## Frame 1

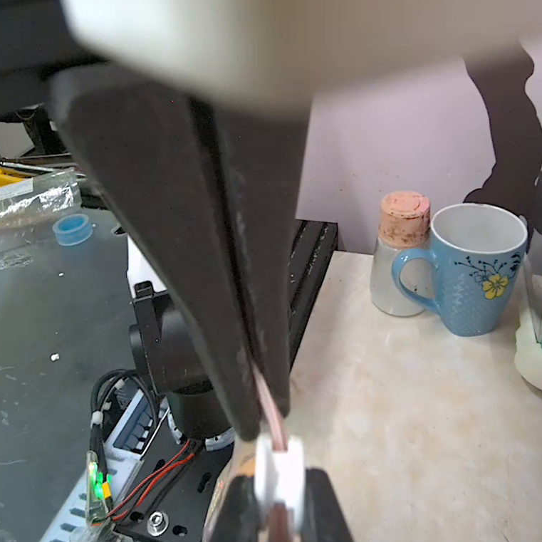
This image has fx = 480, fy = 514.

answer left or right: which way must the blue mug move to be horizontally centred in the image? left
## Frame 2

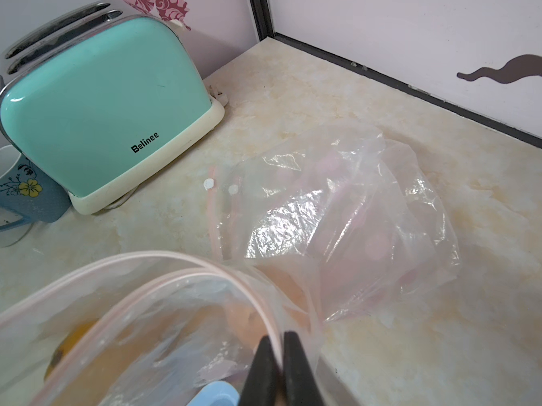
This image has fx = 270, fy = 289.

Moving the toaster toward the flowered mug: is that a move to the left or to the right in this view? left
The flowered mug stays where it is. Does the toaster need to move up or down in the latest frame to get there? down
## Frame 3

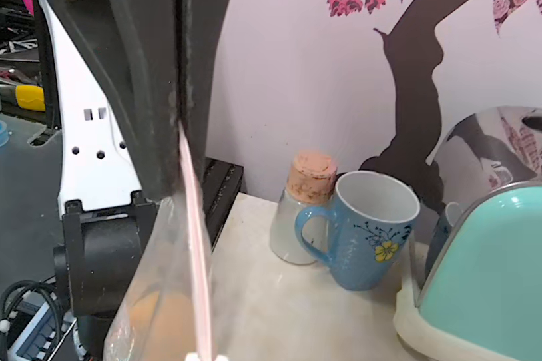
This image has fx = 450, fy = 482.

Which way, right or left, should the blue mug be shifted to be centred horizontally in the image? left
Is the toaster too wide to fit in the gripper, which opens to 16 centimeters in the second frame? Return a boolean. True
